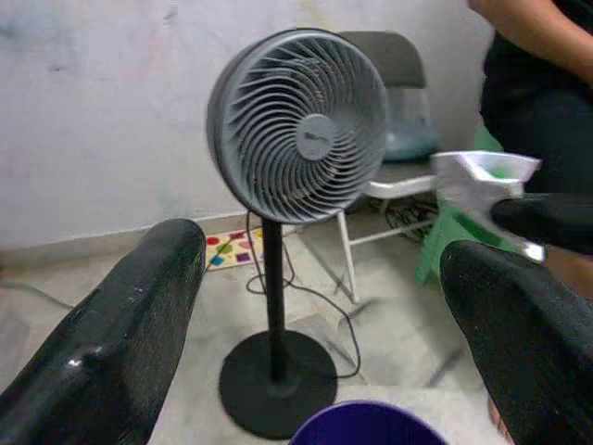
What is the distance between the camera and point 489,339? 80 millimetres
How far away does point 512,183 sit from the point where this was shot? 243 millimetres
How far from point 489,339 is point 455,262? 23 millimetres
